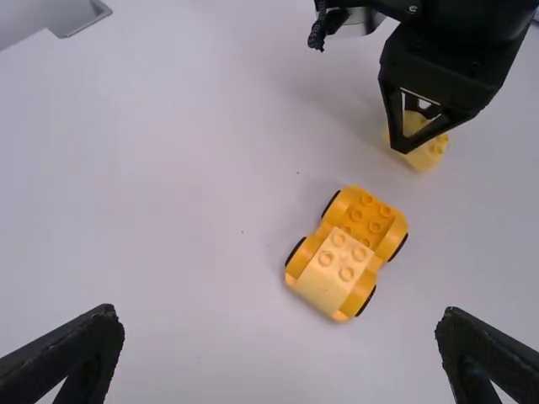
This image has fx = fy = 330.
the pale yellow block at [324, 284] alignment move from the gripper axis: 3.0 centimeters to the right and 6.6 centimeters down
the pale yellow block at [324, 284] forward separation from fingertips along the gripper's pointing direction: 9.7 centimeters
